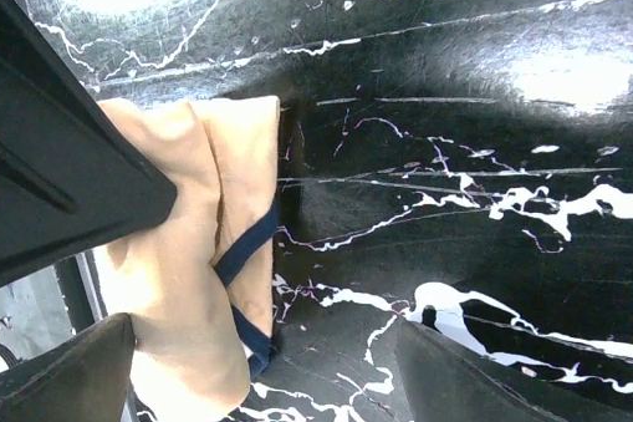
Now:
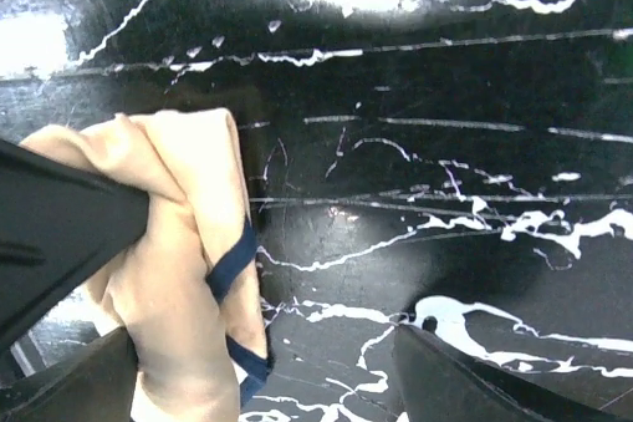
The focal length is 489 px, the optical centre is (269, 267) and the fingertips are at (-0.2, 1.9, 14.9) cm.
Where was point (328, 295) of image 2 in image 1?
[338, 278]
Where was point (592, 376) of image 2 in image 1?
[603, 390]
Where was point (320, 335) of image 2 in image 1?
[331, 322]
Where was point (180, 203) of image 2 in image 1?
[212, 181]
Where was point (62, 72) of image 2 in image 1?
[151, 74]
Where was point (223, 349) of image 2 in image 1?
[228, 322]
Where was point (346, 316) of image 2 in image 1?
[353, 302]
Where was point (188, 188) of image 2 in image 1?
[224, 167]
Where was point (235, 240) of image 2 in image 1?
[260, 217]
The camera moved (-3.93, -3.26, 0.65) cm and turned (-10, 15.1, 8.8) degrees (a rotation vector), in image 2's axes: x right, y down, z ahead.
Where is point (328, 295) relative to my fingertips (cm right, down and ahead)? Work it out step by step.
Same point in image 1: (338, 278)
Lens distortion: small
Corrected for the turn = (338, 278) rotated by (10, -15.1, -8.8) degrees = (203, 191)
Disparity in x = 203 − 328 = -125 px
Pixels from centre = 203 − 269 = -66 px
Depth = (focal length × move right − pixels from centre × move ahead) / disparity = (489 × (-3.93) − (-66) × 0.65) / (-125) = (-1921.77 − (-42.9)) / (-125) = -1878.87 / (-125) = 15.0 cm
Right of the camera = (x − centre x) × depth / focal length = (328 − 269) × 15.0 / 489 = 1.8 cm
Down from the camera = (y − centre y) × depth / focal length = (295 − 267) × 15.0 / 489 = 0.9 cm
From the fingertips = (right, down, depth) − fingertips = (1.8, 0.9, 15.0) − (-0.2, 1.9, 14.9) = (2.0, -1.0, 0.1) cm
If I closed now, would that point be between the fingertips? maybe
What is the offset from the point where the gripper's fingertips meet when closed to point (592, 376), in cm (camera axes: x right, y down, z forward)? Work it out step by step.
Same point in image 1: (603, 390)
Lens distortion: small
Corrected for the turn = (603, 390) rotated by (10, -15.1, -8.8) degrees = (442, 257)
Disparity in x = 442 − 592 = -150 px
Pixels from centre = 442 − 269 = 173 px
Depth = (focal length × move right − pixels from centre × move ahead) / disparity = (489 × (-3.93) − 173 × 0.65) / (-150) = (-1921.77 − 112.45) / (-150) = -2034.22 / (-150) = 13.6 cm
Right of the camera = (x − centre x) × depth / focal length = (592 − 269) × 13.6 / 489 = 9.0 cm
Down from the camera = (y − centre y) × depth / focal length = (376 − 267) × 13.6 / 489 = 3.0 cm
From the fingertips = (right, down, depth) − fingertips = (9.0, 3.0, 13.6) − (-0.2, 1.9, 14.9) = (9.2, 1.1, -1.3) cm
If I closed now, would that point be between the fingertips? no
